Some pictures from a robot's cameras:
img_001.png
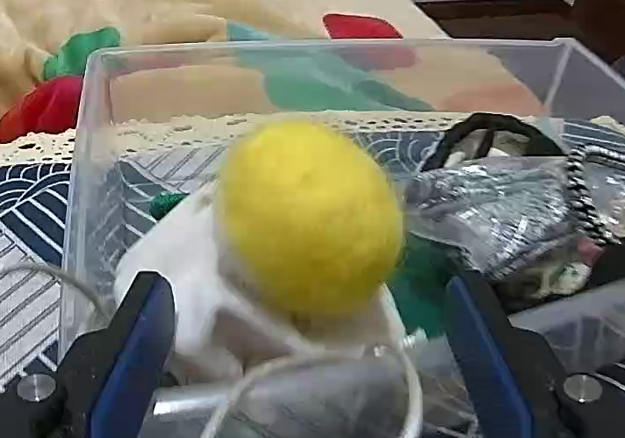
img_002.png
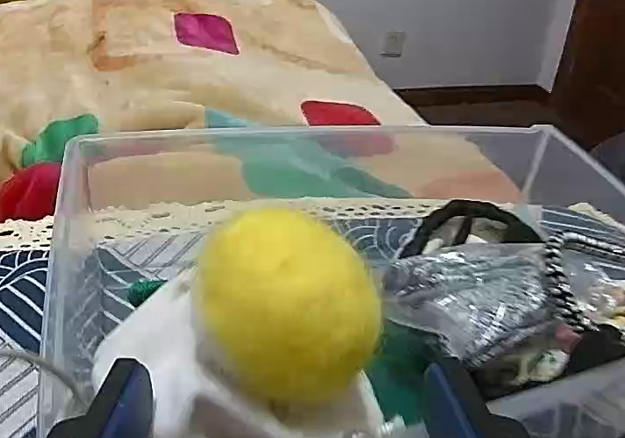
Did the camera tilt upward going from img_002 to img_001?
No

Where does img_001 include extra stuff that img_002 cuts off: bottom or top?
Bottom

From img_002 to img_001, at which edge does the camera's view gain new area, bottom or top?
Bottom

